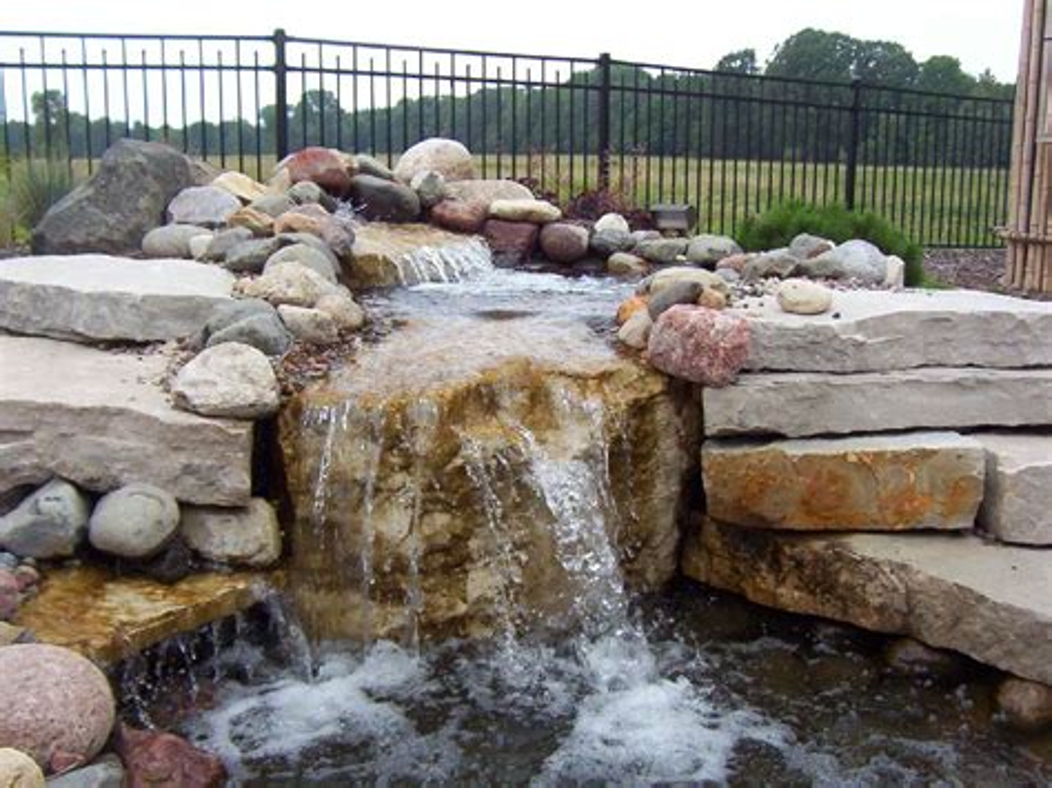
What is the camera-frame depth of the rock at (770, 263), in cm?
668.0
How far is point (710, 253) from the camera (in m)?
7.727
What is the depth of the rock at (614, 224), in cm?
864.5
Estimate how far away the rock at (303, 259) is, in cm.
600.4
